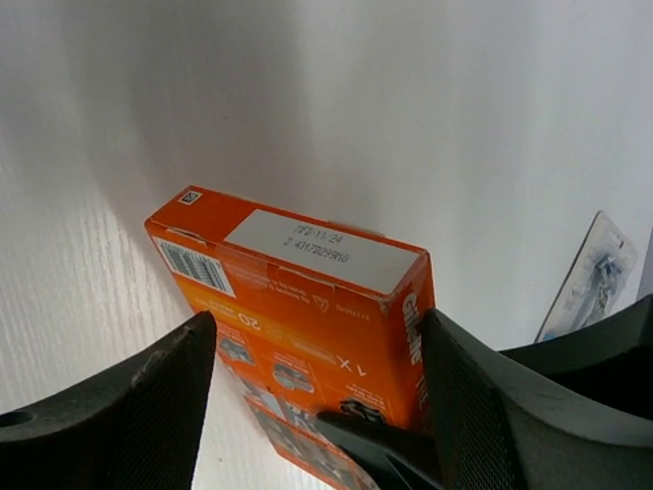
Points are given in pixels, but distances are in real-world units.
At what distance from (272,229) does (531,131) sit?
0.884 feet

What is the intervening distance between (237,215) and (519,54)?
25.0cm

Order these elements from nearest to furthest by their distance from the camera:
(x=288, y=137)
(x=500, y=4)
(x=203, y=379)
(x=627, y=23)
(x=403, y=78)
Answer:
(x=203, y=379), (x=288, y=137), (x=403, y=78), (x=500, y=4), (x=627, y=23)

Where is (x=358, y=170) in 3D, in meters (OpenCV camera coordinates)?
(0.017, -0.040, 0.279)

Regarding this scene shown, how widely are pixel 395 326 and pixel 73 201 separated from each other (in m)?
0.137

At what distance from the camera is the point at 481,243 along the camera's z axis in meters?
0.364

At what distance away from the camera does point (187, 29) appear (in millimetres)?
206

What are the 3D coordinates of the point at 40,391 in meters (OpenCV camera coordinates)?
(-0.119, 0.061, 0.211)

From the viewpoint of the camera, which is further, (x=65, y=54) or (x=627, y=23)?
(x=627, y=23)

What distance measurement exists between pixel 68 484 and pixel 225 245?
0.097m

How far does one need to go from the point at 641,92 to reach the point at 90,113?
0.437 m

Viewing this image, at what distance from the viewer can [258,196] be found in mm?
247

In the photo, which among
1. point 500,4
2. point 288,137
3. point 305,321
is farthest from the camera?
point 500,4

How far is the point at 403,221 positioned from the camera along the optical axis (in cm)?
31.1

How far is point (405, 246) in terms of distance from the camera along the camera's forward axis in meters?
0.143

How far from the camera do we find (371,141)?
10.95 inches

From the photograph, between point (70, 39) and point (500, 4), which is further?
point (500, 4)

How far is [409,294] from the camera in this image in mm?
137

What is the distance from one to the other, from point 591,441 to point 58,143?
194 mm

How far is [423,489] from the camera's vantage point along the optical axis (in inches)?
6.71

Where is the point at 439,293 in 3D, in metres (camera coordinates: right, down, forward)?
(0.076, 0.033, 0.352)

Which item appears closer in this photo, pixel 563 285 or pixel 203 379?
pixel 203 379

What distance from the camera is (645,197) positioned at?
1.655 feet
